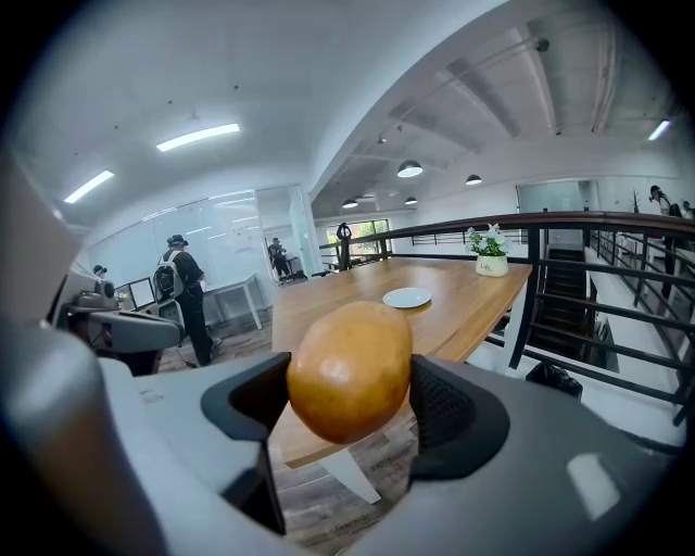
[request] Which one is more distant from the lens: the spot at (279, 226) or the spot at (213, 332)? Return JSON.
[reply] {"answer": "spot at (279, 226)"}
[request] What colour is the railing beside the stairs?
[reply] The railing's bars are dark, close to black.
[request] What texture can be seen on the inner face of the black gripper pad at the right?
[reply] It has a bumpy texture made of many small raised dots.
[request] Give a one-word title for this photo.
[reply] Grasping
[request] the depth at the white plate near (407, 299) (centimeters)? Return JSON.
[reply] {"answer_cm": 50}
